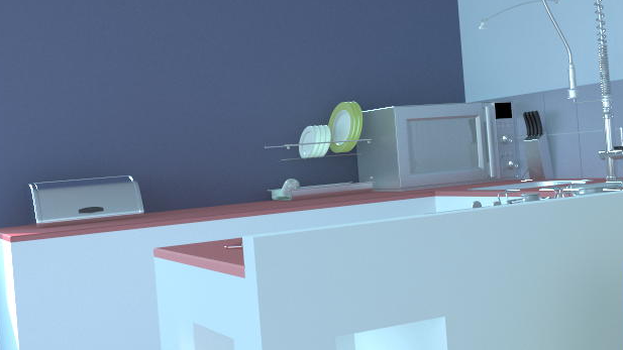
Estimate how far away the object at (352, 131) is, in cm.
381.4
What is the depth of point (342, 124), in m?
3.78
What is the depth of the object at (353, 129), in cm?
382.6
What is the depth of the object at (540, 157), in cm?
375.1
